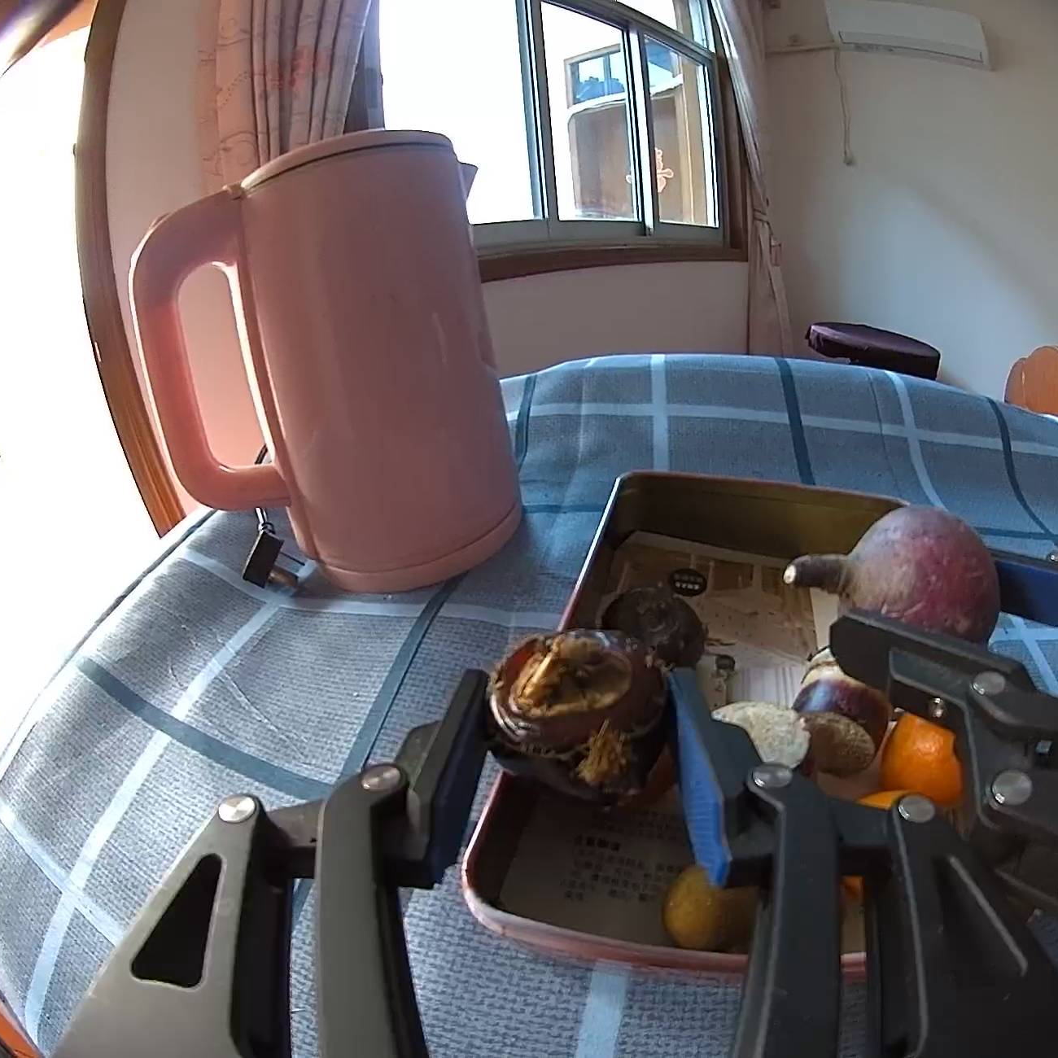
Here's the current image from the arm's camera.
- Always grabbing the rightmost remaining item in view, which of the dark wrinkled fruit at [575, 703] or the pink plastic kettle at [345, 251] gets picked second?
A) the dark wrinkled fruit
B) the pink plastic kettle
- B) the pink plastic kettle
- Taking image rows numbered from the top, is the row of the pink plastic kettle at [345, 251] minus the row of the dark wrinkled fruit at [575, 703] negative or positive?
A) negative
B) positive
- A) negative
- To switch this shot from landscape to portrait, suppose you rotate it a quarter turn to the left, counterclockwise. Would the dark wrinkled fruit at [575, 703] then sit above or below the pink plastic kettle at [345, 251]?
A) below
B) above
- B) above
